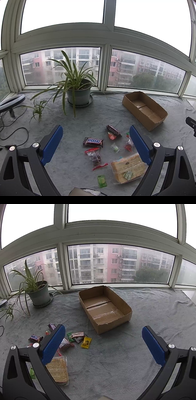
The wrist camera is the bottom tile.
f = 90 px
<question>Give the depth of the cardboard box @ (x=105, y=308) relative to the camera. In cm, please.</question>
<answer>~46.8 cm</answer>
<question>Give me the range from the camera to the grey blanket @ (x=117, y=354). In cm, please.</question>
<answer>~27.6 cm</answer>
<question>From this vantage point, how far off is point (x=133, y=329) in cm?</question>
<answer>~36.0 cm</answer>
